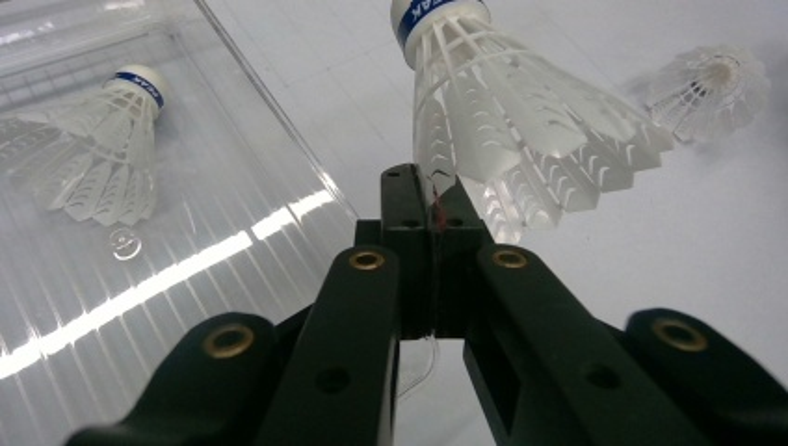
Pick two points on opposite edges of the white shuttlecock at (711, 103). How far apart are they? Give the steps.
Actual span ≈ 6.1 cm
Opposite edges: (691, 52), (724, 135)
Span in the image = √((724 - 691)² + (135 - 52)²) = 89 px
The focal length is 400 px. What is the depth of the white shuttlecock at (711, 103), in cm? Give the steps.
Depth = focal length · actual span / span in the image = 400 · 6.1 / 89 = 27.4 cm
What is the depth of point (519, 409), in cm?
6.3
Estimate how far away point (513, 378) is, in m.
0.070
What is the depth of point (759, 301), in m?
0.248
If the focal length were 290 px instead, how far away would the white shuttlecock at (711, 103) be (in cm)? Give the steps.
Depth = focal length · actual span / span in the image = 290 · 6.1 / 89 = 19.9 cm
